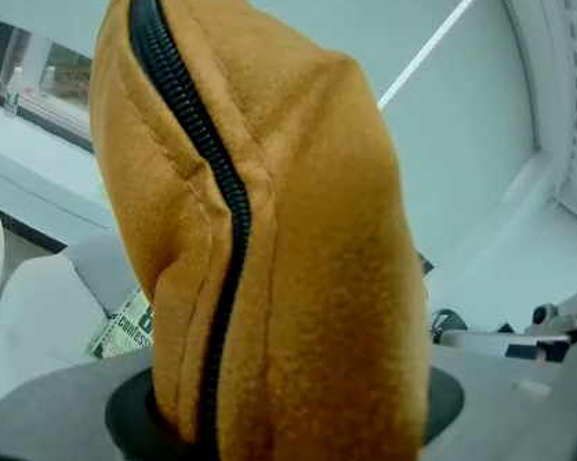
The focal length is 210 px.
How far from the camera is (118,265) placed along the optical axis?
0.495 m

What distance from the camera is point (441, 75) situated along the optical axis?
758 millimetres

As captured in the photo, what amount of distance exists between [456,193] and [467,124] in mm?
520

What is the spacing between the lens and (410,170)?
107.2 cm

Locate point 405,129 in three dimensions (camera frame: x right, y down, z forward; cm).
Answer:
(58.7, -51.2, 91.0)

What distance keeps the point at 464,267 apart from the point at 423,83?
1909 millimetres

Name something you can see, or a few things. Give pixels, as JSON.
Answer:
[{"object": "thick pillow", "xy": [274, 296]}]

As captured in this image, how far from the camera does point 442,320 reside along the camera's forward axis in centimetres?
218.1

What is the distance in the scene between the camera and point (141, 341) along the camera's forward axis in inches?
18.74

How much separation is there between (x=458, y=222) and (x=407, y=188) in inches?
33.98

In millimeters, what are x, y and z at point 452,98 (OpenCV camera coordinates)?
(884, -714, 842)

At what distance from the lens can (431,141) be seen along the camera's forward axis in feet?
3.226

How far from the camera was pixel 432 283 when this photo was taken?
1.939 m

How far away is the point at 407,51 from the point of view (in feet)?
2.212
